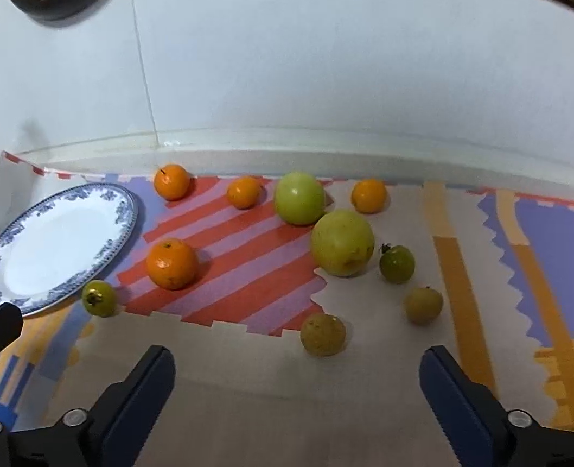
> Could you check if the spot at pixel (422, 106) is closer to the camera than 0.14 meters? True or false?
False.
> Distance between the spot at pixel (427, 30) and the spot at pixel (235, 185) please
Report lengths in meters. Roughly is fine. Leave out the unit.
0.25
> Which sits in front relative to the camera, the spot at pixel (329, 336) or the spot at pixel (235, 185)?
spot at pixel (329, 336)
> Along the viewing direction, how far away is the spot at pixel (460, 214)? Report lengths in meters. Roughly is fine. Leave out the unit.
0.32
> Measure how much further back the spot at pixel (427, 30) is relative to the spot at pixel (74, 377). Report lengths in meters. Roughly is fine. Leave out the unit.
0.06
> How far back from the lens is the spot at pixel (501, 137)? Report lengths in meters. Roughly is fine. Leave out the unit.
0.30
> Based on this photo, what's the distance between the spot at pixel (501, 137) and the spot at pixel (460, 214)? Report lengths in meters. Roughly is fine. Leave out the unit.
0.10
